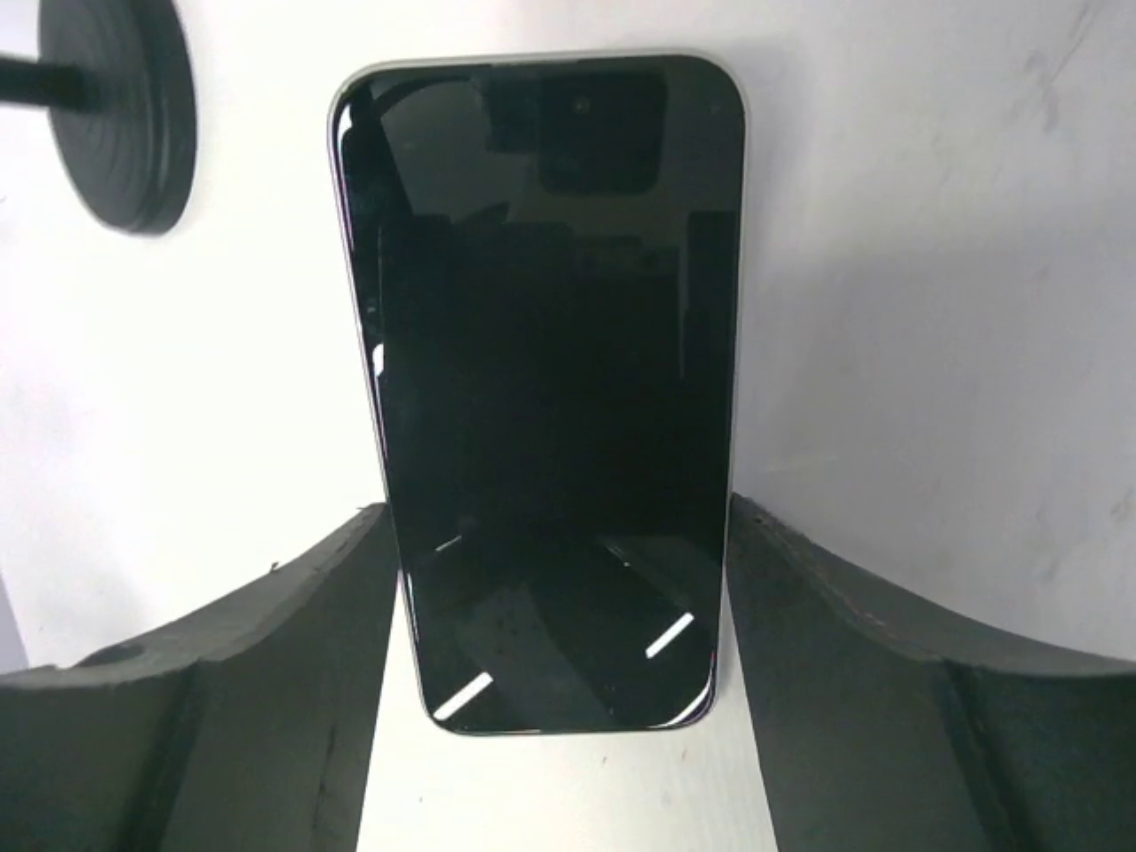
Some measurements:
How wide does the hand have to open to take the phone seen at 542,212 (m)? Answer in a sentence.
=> The estimated width of the phone seen at 542,212 is 0.068 m.
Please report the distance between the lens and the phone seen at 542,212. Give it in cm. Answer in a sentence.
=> From the viewpoint of this photo, the phone seen at 542,212 is 11.7 cm away.
